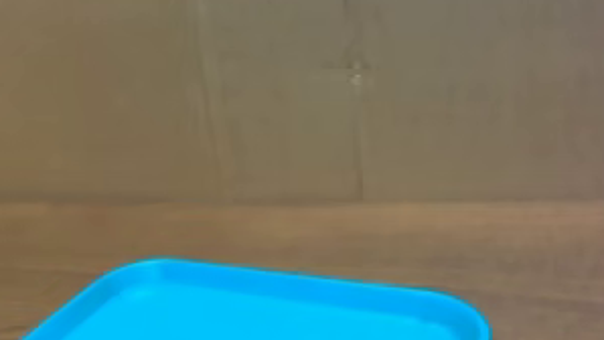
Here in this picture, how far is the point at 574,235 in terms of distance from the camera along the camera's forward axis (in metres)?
0.53

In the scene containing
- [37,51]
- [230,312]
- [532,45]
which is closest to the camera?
[230,312]

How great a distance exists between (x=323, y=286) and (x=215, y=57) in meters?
0.27

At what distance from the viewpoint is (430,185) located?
2.044 feet

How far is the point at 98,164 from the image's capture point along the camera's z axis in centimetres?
72.7

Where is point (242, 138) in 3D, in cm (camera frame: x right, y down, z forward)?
(-6.1, -3.1, 66.2)

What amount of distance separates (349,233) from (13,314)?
29.5cm

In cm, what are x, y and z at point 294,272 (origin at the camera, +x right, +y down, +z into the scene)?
(-0.7, 8.1, 52.5)

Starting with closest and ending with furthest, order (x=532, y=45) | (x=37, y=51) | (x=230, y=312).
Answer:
(x=230, y=312) → (x=532, y=45) → (x=37, y=51)

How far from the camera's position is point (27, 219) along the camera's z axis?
0.72m

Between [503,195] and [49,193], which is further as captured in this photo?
[49,193]

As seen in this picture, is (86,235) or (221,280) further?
(86,235)

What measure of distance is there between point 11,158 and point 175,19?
0.29 m

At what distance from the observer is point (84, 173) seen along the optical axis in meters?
0.74

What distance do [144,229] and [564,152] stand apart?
14.65 inches

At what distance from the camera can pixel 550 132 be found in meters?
0.58

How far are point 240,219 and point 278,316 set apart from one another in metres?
0.19

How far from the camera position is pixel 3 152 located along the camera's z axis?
0.77 meters

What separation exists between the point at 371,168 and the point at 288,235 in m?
0.10

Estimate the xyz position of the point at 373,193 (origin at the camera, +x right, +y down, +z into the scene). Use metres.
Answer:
(0.064, 0.023, 0.642)

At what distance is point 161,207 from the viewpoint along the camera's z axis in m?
0.70

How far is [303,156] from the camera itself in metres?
0.65

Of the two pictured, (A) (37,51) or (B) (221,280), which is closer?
(B) (221,280)
